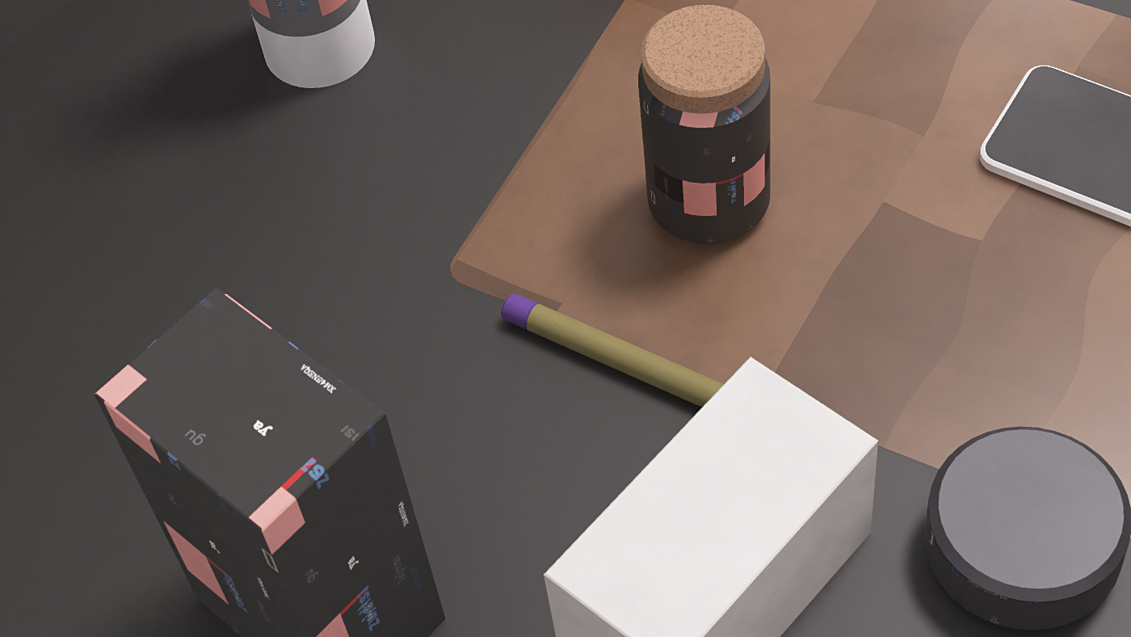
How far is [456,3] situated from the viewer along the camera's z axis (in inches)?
43.69

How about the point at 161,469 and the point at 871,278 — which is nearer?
the point at 161,469

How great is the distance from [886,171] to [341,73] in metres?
0.290

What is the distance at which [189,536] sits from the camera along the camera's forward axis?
833 millimetres

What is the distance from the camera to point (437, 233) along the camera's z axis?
1022mm

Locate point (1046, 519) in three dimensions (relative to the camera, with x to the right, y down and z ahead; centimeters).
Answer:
(20.3, 8.5, 86.4)

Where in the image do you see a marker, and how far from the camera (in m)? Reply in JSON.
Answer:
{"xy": [610, 350], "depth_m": 0.958}

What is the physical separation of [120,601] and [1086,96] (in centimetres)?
52.9

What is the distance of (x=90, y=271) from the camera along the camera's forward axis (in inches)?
40.41

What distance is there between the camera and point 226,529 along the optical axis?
774 mm

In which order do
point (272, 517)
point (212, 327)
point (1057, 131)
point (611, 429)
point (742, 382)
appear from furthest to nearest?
1. point (1057, 131)
2. point (611, 429)
3. point (742, 382)
4. point (212, 327)
5. point (272, 517)

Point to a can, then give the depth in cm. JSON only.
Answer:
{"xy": [1027, 528], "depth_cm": 86.3}

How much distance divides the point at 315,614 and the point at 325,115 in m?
0.351

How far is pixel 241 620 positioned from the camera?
877 millimetres

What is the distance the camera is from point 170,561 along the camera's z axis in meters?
0.928

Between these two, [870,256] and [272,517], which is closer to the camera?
[272,517]

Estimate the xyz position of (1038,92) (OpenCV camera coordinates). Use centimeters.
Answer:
(23.8, -11.4, 103.0)

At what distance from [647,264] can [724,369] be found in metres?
0.072

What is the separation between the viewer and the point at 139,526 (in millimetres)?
940
